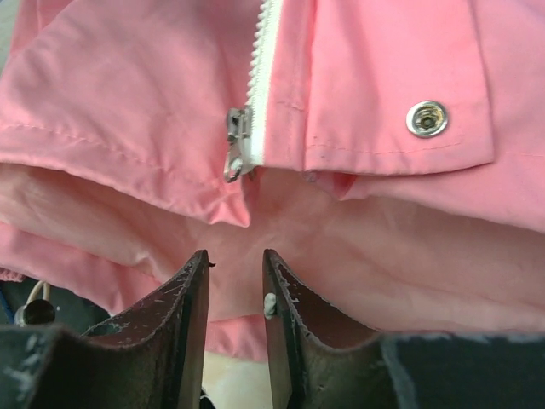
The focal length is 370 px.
the metal slider at pixel (x=233, y=147) camera depth: 11.9 centimetres
lateral correction for the silver snap at pixel (x=427, y=118): Right
the white teeth at pixel (x=261, y=51) L-R distance from jaws: 0.9 centimetres right
forward distance from the gripper tips along the approach axis to the silver snap at pixel (x=427, y=118): 0.8 centimetres
